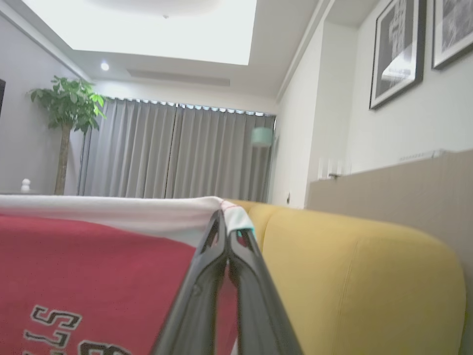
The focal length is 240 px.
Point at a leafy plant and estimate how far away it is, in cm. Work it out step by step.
Position in the image: (73, 104)
Edges: (64, 126), (71, 80)
Size in the image = sqrt((71 - 64)^2 + (126 - 80)^2) = 47 px
True size ≈ 58.2 cm
Depth = focal length * true size / size in the image = 240 * 58.2 / 47 = 297.2 cm
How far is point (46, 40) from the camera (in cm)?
275.6
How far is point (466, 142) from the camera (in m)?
0.86
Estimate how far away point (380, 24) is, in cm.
145.7
